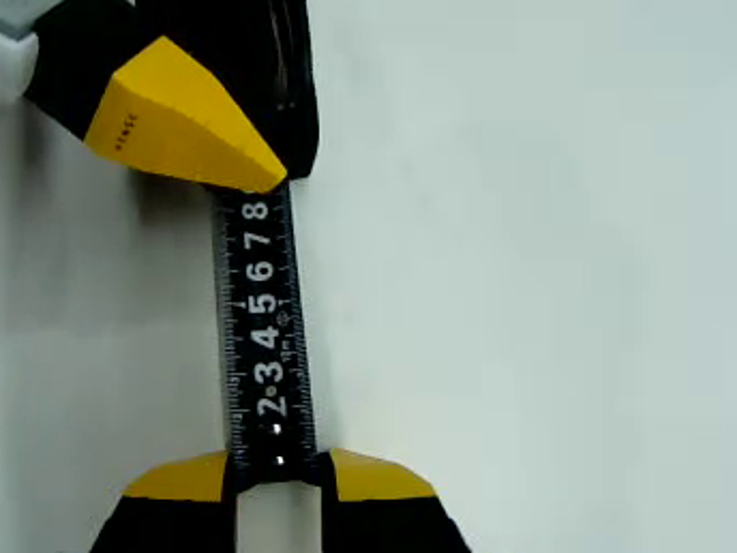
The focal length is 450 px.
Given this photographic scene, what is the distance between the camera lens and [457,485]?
13.0cm

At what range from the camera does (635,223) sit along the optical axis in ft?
0.535

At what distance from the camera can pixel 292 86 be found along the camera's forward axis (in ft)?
0.365

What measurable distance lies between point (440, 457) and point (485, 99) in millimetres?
133

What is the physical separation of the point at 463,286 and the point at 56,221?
0.480 ft

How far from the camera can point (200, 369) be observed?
0.130 meters

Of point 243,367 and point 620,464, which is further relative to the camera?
point 620,464

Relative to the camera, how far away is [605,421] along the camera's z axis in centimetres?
14.1

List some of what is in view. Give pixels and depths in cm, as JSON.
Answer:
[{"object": "black case", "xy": [245, 11], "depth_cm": 9.2}, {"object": "blade", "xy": [260, 333], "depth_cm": 12.0}]

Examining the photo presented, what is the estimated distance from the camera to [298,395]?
0.385ft

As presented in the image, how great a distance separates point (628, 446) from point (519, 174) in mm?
110

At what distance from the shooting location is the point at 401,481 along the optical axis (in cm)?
9.3

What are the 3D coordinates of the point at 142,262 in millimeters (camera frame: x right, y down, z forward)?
(-74, -4, 137)

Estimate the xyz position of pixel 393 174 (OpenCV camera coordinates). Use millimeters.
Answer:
(9, -35, 155)

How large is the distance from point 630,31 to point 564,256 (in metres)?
0.159

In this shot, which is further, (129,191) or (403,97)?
(403,97)

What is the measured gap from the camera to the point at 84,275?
133mm
